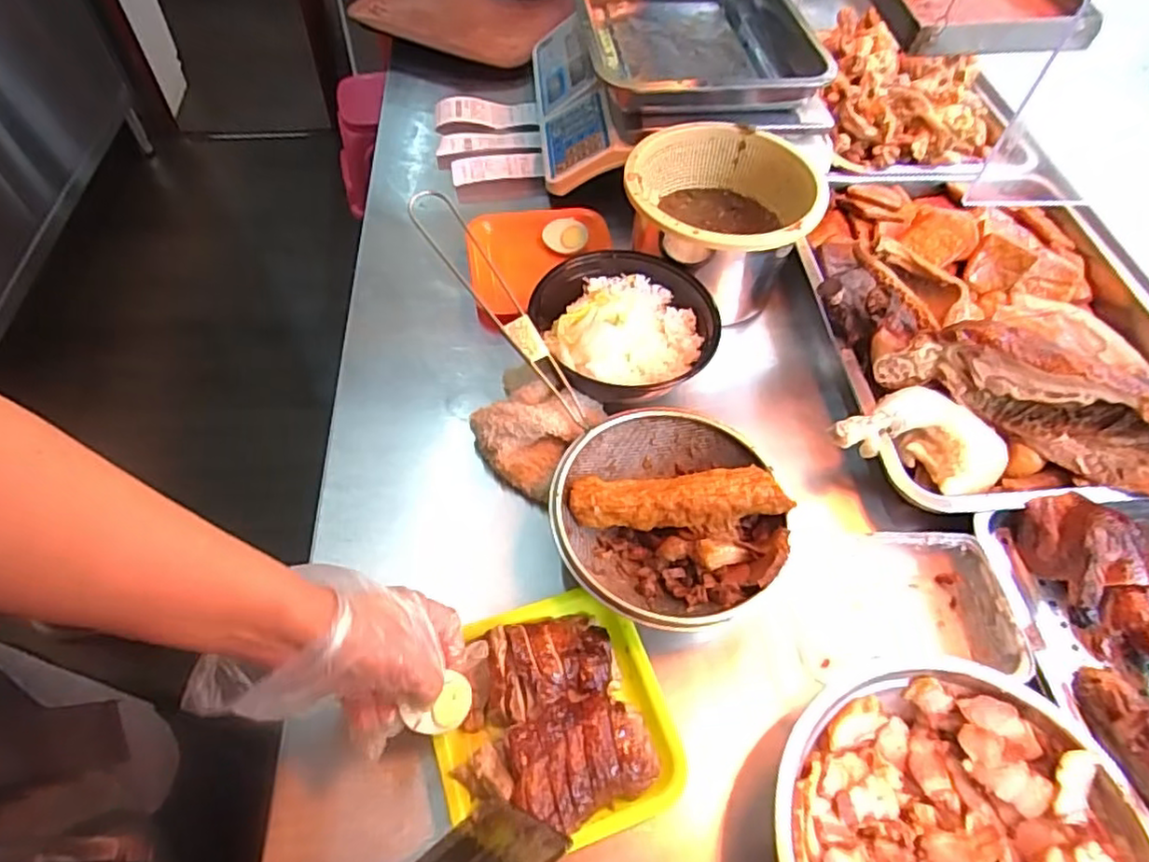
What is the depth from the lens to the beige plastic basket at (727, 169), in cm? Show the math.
Opposite edges: (622, 175), (829, 199)
Physical size parallel to the image plane ≈ 20.4 cm
Size in the image = √((829 − 622)² + (199 − 175)²) = 208 px
Focal length ≈ 660 px
Distance from the camera = focal length × physical size ÷ size in the image = 660 × 20.4 ÷ 208 = 64.7 cm
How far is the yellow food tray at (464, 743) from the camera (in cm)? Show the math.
Opposite edges: (572, 590), (572, 850)
Physical size parallel to the image plane ≈ 17.4 cm
Size in the image = 850 − 590 = 260 px
Distance from the camera = focal length × physical size ÷ size in the image = 660 × 17.4 ÷ 260 = 44.2 cm
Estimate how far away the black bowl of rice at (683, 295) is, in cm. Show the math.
Opposite edges: (578, 256), (663, 395)
Physical size parallel to the image plane ≈ 15.1 cm
Size in the image = √((663 − 578)² + (395 − 256)²) = 163 px
Distance from the camera = focal length × physical size ÷ size in the image = 660 × 15.1 ÷ 163 = 61.1 cm
